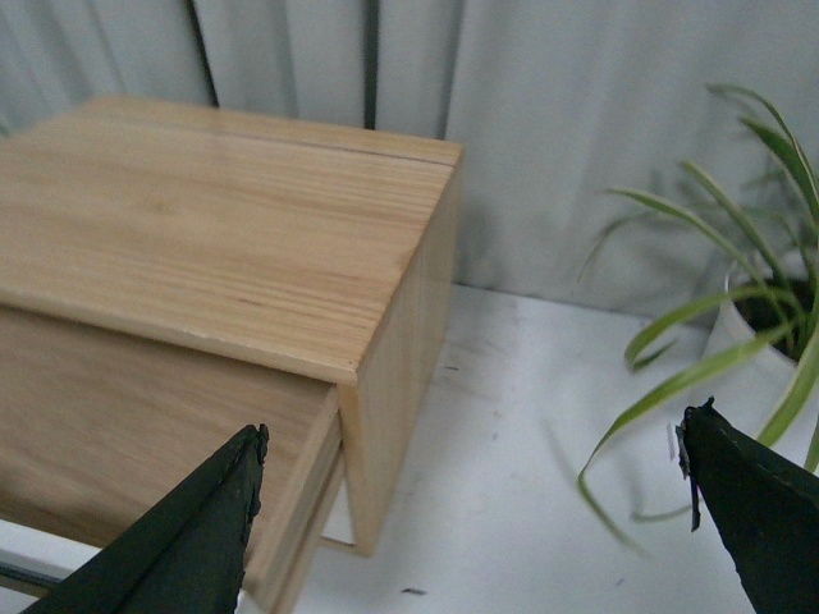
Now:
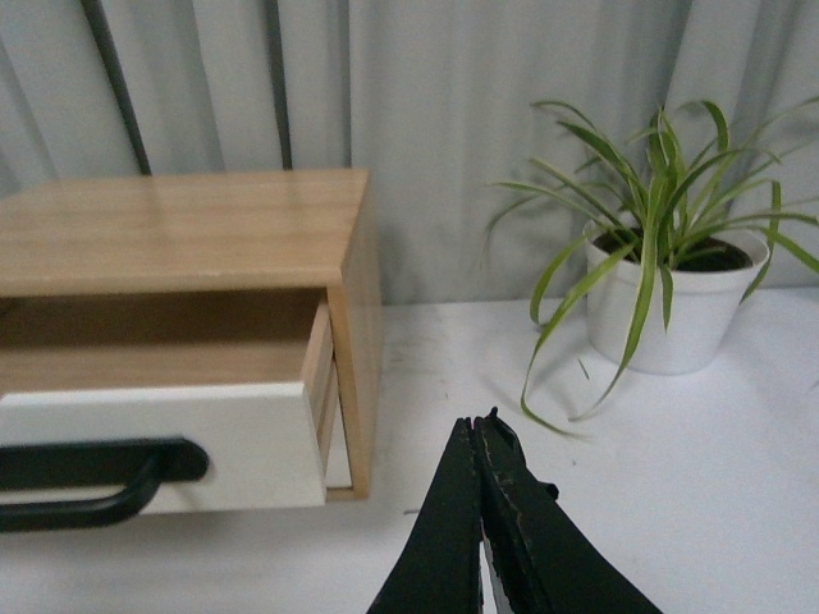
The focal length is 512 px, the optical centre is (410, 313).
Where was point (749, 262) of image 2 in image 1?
out of view
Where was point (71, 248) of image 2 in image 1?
[69, 234]
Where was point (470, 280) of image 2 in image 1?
[564, 283]
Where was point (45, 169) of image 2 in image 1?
[108, 74]
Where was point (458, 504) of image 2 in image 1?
on the gripper
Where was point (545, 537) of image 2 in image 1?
on the gripper
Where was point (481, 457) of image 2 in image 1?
on the gripper
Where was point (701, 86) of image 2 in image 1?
out of view
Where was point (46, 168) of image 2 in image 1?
[109, 73]
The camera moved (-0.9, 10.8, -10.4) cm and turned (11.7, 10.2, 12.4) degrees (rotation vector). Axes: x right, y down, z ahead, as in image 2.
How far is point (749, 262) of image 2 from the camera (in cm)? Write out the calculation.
Match in image 1: out of view, so can't triangulate
Estimated depth ≈ 54.1 cm
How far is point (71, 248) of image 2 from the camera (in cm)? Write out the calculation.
Match in image 1: (69, 234)
Lens distortion: small
Without the rotation = (69, 234) rotated by (-11.7, -10.2, -12.4) degrees = (-83, 433)
Parallax in y = 433 - 248 = 185 px
Pixels from centre = 433 - 313 = 120 px
Depth = (focal length * move down - pixels from centre * move ahead) / parallax = (512 * 10.8 - 120 * (-10.4)) / 185 = (5529.6 - (-1248)) / 185 = 6777.6 / 185 = 36.6 cm
